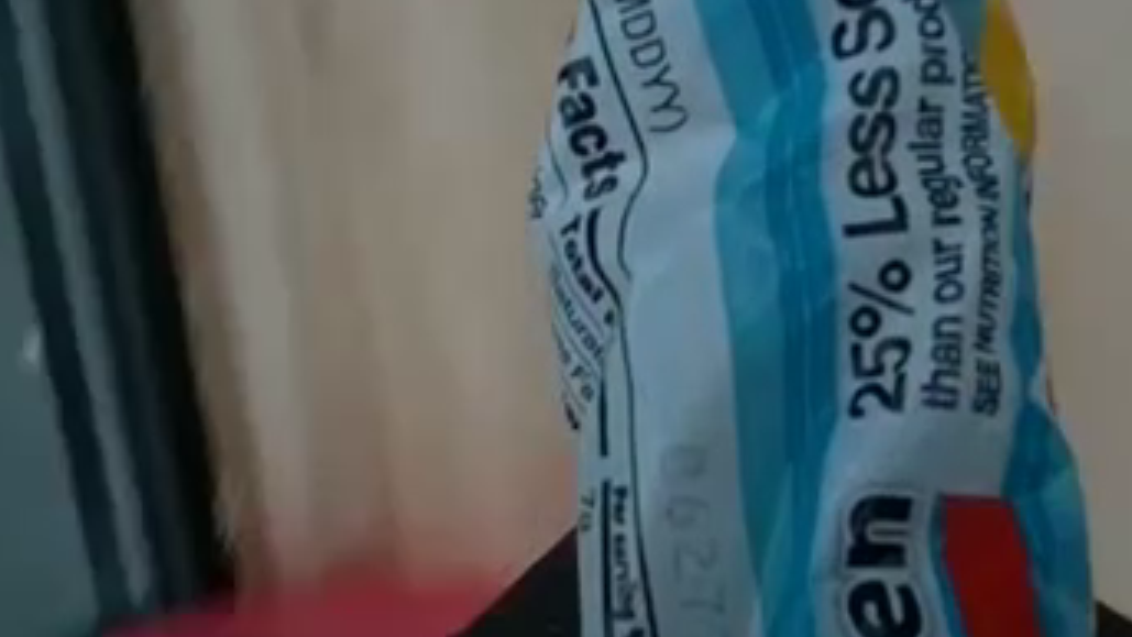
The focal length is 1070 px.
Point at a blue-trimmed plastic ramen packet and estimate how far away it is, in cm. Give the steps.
Position in the image: (800, 364)
Opposite edges: (561, 388), (1041, 346)
Span in the image = sqrt((1041 - 561)^2 + (388 - 346)^2) = 482 px
Actual span: about 2.9 cm
Depth = focal length * actual span / span in the image = 1070 * 2.9 / 482 = 6.4 cm
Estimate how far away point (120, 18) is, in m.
0.328
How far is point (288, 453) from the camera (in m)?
0.337
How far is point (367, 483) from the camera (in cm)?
32.9
